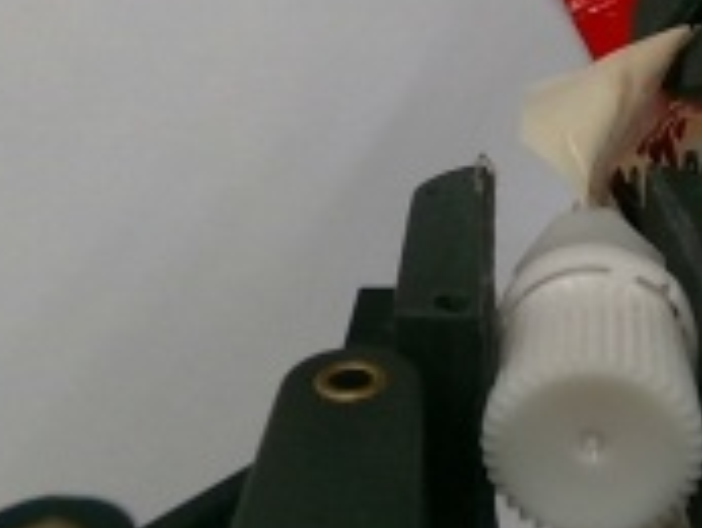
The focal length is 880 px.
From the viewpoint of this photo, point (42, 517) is 0.067 m away.
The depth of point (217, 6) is 0.372 m.
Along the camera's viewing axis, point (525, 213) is 0.288 m out.
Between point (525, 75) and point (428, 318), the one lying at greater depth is point (525, 75).
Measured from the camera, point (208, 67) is 0.355 m away.
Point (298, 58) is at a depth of 0.346 m.
